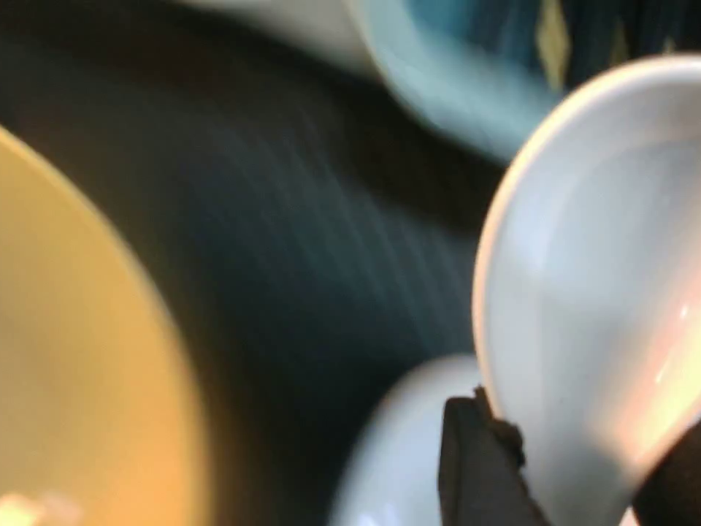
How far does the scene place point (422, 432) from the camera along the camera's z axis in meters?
0.254

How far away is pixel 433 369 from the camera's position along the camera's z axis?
10.42 inches

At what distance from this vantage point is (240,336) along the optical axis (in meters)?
0.270

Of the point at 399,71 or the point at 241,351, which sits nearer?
the point at 399,71

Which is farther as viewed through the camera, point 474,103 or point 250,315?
point 250,315

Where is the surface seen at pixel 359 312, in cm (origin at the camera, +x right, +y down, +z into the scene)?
(0.4, 2.0, 26.9)

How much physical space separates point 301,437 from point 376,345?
0.160ft

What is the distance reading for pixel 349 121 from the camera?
26.1 cm

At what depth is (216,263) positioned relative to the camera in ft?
0.880

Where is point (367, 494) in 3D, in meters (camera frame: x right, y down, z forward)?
(0.007, 0.089, 0.255)

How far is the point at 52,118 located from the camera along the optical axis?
262 mm

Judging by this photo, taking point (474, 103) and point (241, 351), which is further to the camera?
point (241, 351)

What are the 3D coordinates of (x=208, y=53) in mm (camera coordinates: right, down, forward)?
(-55, -81, 257)

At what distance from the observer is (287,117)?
26.1cm

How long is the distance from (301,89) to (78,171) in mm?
96

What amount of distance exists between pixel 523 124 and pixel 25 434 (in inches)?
8.81

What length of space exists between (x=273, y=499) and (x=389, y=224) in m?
0.123

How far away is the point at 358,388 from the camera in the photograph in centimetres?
26.9

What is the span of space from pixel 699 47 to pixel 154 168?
214mm

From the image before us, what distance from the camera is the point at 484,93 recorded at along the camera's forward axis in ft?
0.586

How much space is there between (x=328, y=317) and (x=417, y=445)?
0.061 meters
